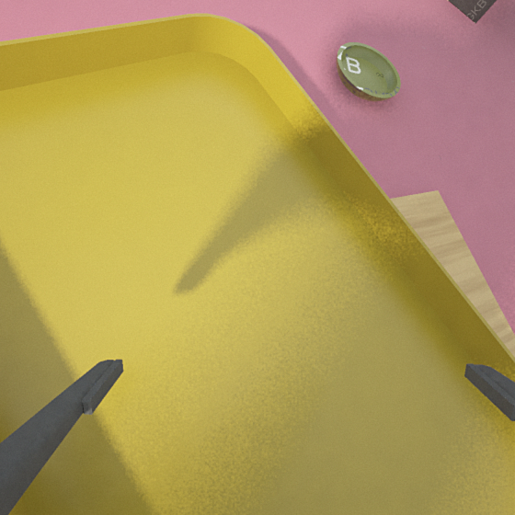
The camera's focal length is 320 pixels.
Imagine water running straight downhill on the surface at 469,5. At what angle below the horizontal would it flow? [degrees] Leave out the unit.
90
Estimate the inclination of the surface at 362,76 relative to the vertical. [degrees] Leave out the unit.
90
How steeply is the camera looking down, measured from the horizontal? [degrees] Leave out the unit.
63
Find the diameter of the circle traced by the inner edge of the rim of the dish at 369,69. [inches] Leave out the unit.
2
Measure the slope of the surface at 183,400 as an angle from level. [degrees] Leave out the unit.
0
